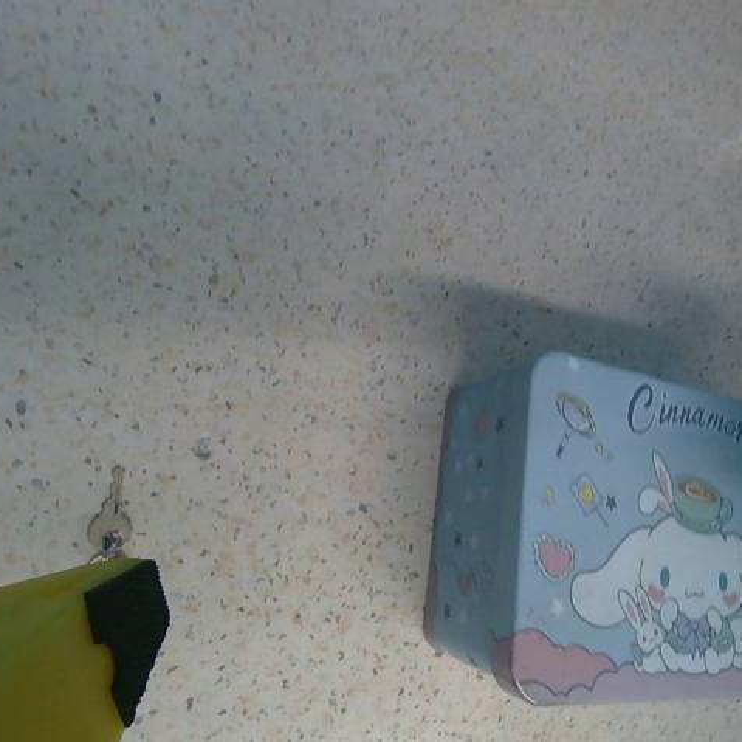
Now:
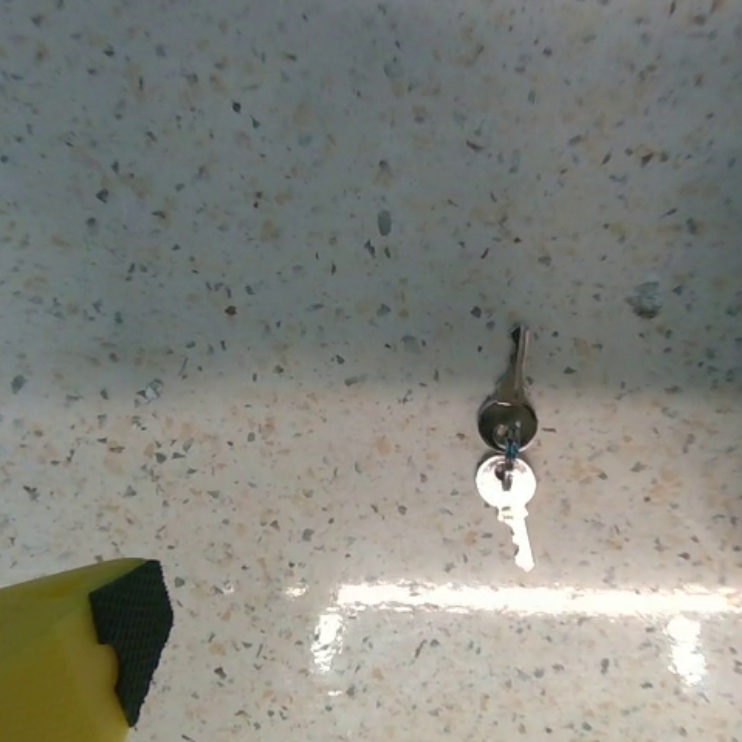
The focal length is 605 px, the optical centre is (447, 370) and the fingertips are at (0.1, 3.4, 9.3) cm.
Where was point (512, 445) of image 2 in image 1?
[113, 546]
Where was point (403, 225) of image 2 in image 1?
[35, 408]
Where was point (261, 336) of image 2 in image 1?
out of view
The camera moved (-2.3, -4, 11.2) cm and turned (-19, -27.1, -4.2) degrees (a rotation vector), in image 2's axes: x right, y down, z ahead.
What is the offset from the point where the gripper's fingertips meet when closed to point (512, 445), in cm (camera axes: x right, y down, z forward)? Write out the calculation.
Same point in image 1: (113, 546)
Lens distortion: small
Without the rotation = (113, 546) rotated by (19, 27.1, 4.2) degrees = (432, 317)
Parallax in y = 317 - 445 = -128 px
Pixels from centre = 317 - 370 = -53 px
Depth = (focal length × move down - pixels from centre × move ahead) / parallax = (605 × (-4) - (-53) × 11.2) / (-128) = (-2420 - (-593.6)) / (-128) = -1826.4 / (-128) = 14.3 cm
Right of the camera = (x - centre x) × depth / focal length = (512 - 447) × 14.3 / 605 = 1.5 cm
Down from the camera = (y - centre y) × depth / focal length = (445 - 370) × 14.3 / 605 = 1.8 cm
Offset = (right, down, depth) - fingertips = (1.5, 1.8, 14.3) - (0.1, 3.4, 9.3) = (1.4, -1.6, 5.0) cm
Is that point where the fingertips would close? no
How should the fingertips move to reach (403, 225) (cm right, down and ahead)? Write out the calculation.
Same point in image 1: (35, 408)
Lens distortion: small, but there's too little parallax to triangulate reliably
Depth by eye ≈ 13.9 cm
Right of the camera = (x - centre x) × depth / focal length = (403 - 447) × 13.9 / 605 = -1.0 cm
Down from the camera = (y - centre y) × depth / focal length = (225 - 370) × 13.9 / 605 = -3.3 cm
Offset = (right, down, depth) - fingertips = (-1.0, -3.3, 13.9) - (0.1, 3.4, 9.3) = (-1.1, -6.7, 4.6) cm
Is that point where the fingertips would close? no
